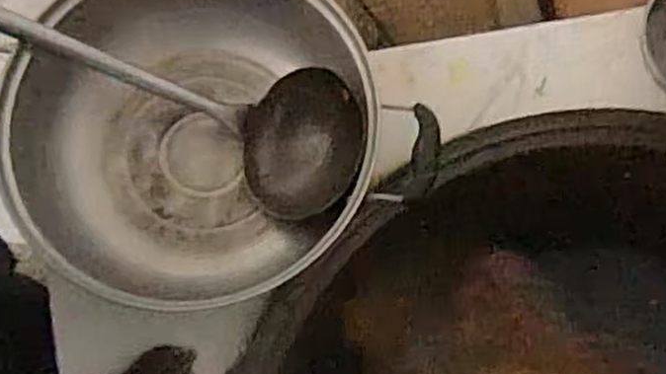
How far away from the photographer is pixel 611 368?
650 mm

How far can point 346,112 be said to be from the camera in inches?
22.44

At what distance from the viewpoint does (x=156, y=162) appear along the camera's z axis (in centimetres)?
60.5

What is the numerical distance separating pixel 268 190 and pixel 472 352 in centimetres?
24.5

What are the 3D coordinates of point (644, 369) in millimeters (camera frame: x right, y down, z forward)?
(274, 161, 643)

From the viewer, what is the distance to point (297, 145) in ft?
1.921

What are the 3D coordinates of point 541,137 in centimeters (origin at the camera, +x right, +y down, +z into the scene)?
(16.6, -3.8, 58.7)

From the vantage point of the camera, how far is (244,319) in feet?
1.814

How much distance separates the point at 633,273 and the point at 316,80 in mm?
321

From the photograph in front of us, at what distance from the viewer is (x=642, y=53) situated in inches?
24.65

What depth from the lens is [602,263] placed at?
0.644 meters

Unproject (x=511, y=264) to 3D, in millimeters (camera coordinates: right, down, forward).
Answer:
(160, 70, 659)

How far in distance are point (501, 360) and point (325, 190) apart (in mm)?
241

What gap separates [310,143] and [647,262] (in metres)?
0.308

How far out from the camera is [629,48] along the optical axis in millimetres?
628

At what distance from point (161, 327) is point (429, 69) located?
0.294 meters

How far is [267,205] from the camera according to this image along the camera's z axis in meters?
0.593

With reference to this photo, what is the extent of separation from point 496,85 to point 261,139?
0.196 m
